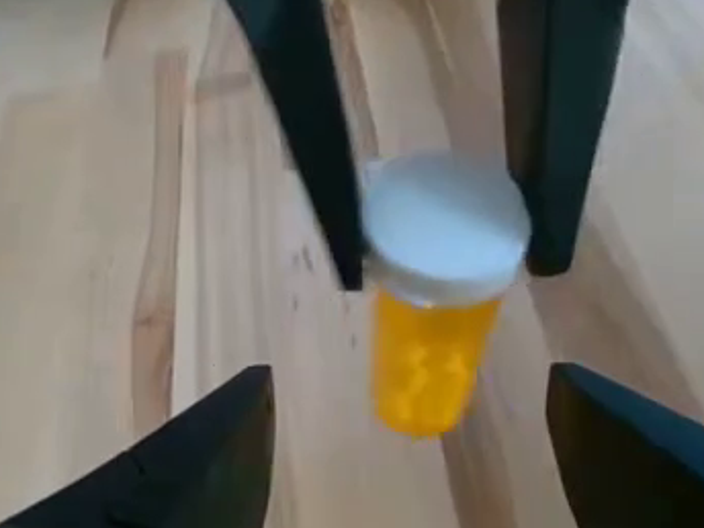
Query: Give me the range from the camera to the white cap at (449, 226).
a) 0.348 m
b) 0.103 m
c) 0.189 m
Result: b
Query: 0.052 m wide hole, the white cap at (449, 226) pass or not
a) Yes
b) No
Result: a
